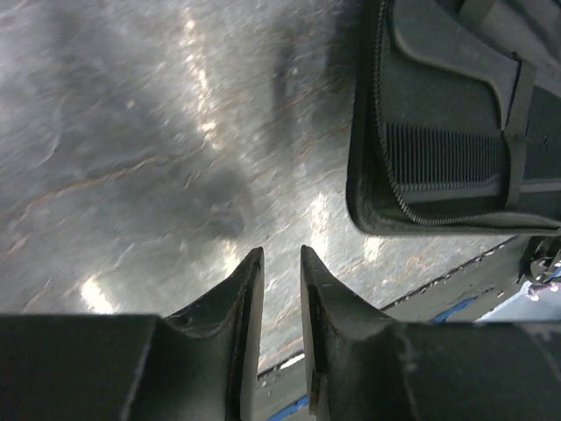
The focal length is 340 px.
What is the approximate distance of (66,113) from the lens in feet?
0.318

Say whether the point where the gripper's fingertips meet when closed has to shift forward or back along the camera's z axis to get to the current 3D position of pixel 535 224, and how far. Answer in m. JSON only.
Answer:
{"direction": "forward", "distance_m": 0.035}

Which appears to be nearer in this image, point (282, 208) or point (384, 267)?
point (282, 208)

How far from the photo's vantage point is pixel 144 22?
9.5 cm

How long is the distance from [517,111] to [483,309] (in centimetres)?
28.6

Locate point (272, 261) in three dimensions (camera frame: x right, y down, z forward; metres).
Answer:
(-0.007, 0.025, 0.172)

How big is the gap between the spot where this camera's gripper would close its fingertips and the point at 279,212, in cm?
2.0

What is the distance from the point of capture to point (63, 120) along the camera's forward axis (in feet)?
0.320

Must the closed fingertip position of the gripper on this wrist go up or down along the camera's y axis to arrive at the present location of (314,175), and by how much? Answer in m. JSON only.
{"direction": "up", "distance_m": 0.035}

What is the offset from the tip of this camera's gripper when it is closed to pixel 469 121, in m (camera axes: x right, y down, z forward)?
(0.082, -0.058, 0.000)

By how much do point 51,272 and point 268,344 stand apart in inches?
5.07

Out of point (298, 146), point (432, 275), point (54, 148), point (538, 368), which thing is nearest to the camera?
point (538, 368)

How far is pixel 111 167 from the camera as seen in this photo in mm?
111

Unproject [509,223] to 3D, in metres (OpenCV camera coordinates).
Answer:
(0.113, 0.006, 0.172)

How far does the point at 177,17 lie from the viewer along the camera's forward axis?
99 mm

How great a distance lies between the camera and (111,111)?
10.3 cm

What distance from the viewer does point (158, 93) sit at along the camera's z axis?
0.107 m

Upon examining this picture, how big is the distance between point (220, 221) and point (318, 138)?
0.055m

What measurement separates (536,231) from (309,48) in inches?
6.51

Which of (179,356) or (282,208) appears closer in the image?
(179,356)

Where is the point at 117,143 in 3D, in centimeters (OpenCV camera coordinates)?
(-5.3, -2.2, 10.8)

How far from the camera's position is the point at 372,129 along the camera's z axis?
0.361ft

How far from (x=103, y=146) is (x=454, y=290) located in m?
0.310

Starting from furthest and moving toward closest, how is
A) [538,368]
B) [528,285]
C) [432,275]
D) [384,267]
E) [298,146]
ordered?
1. [528,285]
2. [432,275]
3. [384,267]
4. [298,146]
5. [538,368]

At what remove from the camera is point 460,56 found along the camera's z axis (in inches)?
5.30

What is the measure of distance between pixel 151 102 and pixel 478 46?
131mm

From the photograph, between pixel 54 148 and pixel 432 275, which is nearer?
pixel 54 148
